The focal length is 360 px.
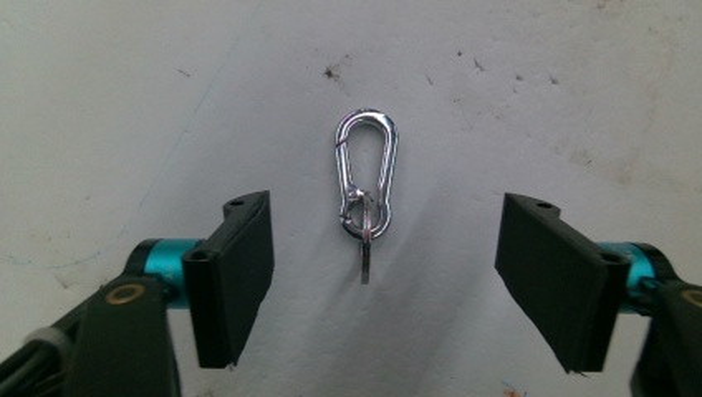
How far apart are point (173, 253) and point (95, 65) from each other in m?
0.110

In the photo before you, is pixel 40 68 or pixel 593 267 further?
pixel 40 68

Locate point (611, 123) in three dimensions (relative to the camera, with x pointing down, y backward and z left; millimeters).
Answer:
(-30, -140, -102)

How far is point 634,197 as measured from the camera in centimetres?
13.6

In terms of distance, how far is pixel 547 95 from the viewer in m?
0.141

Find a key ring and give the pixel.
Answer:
(365, 235)

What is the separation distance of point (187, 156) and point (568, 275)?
0.127 metres

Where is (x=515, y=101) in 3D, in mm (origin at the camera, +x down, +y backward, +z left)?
(-38, -141, -65)

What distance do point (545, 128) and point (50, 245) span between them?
0.191m

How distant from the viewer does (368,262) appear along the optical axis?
0.130 metres

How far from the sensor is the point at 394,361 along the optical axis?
0.415 ft

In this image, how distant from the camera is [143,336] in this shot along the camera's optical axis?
5.5cm

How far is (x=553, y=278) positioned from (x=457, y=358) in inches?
2.53

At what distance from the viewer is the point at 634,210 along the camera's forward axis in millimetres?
135

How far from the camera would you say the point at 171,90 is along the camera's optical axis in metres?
0.139

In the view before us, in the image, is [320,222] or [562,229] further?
[320,222]

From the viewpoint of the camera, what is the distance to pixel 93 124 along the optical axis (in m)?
0.137

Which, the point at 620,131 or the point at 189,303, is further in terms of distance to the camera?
the point at 620,131
